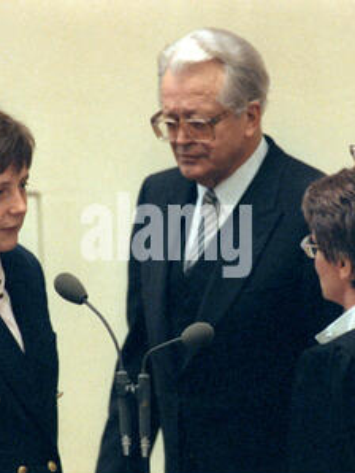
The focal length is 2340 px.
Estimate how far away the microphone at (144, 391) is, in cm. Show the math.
Edges: (209, 323), (140, 454)
True size parallel to the image plane: about 39.0 cm
Size in the image = sqrt((209 - 140)^2 + (454 - 323)^2) = 148 px
Depth = focal length * true size / size in the image = 2340 * 39.0 / 148 = 616.6 cm
